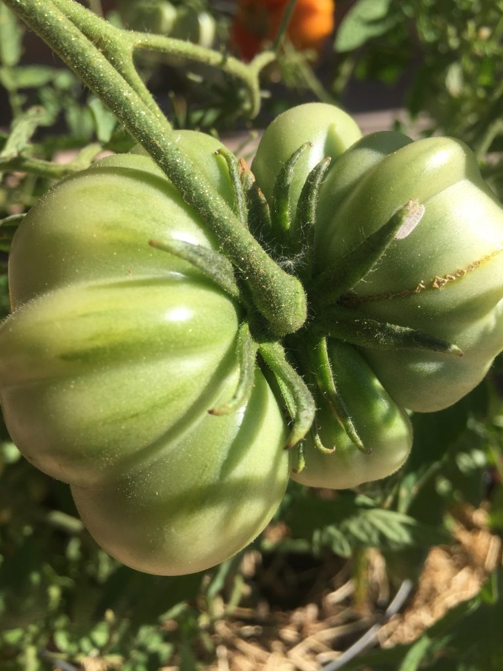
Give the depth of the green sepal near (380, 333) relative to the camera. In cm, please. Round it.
Depth: 19 centimetres.
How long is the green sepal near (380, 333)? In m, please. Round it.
It comes to about 0.03 metres.
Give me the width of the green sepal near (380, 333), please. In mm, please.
Looks like 6 millimetres.
